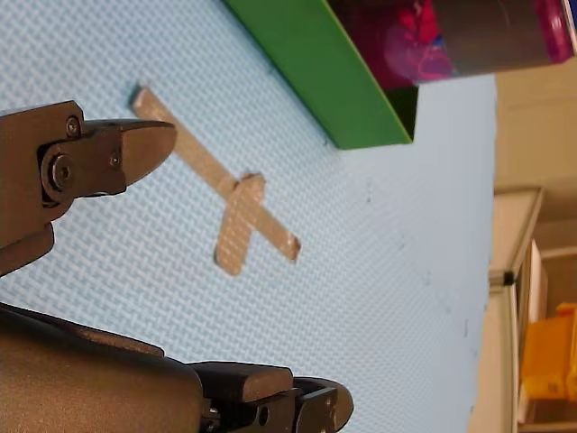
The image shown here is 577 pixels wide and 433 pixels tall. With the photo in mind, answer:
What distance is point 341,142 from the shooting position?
0.438 meters

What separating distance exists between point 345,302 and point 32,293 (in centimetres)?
25.2

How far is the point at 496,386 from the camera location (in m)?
1.519

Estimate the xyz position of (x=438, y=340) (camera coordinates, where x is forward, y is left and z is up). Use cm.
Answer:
(58.5, -16.7, -14.2)

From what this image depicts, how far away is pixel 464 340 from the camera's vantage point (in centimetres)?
64.9

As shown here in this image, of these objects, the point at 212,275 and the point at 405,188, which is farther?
the point at 405,188

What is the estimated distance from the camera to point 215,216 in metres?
0.337

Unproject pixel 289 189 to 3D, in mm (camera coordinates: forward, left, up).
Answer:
(395, -18, -1)

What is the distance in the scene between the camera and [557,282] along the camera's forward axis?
1.828m

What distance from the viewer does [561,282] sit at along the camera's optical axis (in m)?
1.821

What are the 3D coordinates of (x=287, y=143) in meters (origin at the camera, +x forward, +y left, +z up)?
(0.397, -0.017, 0.026)

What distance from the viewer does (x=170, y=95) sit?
12.46 inches

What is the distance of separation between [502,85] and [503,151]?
0.253 metres

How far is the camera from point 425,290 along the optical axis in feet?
1.842

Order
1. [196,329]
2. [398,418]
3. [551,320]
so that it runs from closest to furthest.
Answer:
[196,329], [398,418], [551,320]

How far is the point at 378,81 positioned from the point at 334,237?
0.348 ft

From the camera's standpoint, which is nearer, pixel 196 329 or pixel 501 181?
pixel 196 329

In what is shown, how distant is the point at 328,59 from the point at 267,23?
4.1 centimetres

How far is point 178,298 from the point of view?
0.309 metres

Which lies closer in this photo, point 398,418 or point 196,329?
point 196,329

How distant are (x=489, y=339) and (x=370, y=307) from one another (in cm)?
116.2

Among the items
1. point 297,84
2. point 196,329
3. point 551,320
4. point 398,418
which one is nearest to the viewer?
point 196,329

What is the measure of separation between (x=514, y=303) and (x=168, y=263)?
1367 mm
